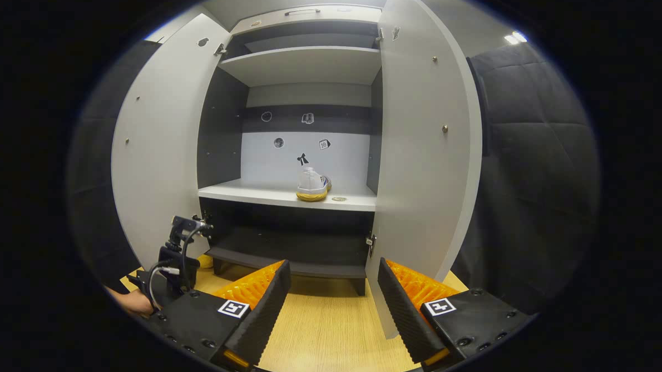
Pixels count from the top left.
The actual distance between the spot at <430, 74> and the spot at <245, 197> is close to 430 mm.
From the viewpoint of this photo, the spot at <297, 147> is 619 mm away.
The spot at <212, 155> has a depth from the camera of 446 mm.
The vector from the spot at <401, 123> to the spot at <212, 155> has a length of 514 mm.
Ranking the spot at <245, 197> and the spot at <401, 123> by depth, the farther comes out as the spot at <245, 197>.
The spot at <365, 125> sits 600 mm from the camera.
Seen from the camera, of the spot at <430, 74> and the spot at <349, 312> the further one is the spot at <349, 312>.
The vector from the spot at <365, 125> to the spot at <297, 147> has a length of 261 mm.
